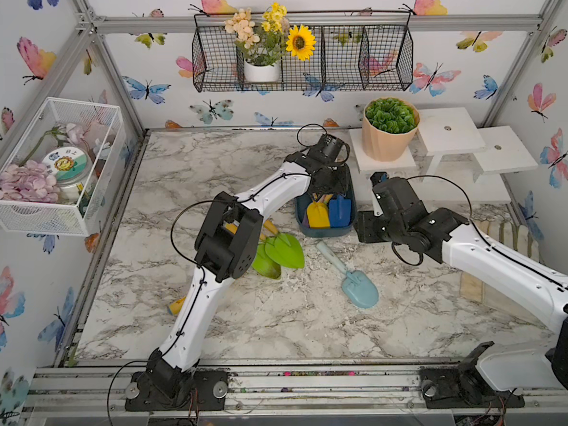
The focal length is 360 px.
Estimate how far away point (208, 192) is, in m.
1.077
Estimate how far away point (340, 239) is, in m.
0.980
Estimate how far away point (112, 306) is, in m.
0.872
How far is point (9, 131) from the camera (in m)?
0.689
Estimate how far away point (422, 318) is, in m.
0.851
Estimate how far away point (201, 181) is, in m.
1.100
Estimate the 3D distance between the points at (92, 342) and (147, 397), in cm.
19.1
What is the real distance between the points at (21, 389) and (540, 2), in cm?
148.9
